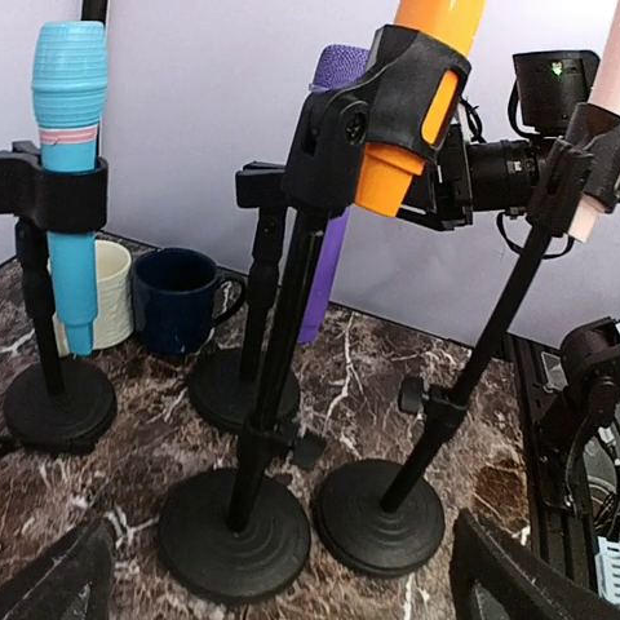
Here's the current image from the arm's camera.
**If someone meant to list the microphone at (71, 54) and the dark blue mug at (181, 322) from right to left but mistakenly went left to right, which would they name first, the dark blue mug at (181, 322) or the microphone at (71, 54)?**
the microphone

**Stitching this image onto the right end of a panorama, would the microphone at (71, 54) sit nearer the stitch line than the far edge?**
yes

**When listing objects in order starting from the image's left edge, does the dark blue mug at (181, 322) come after or before the gripper?**
before

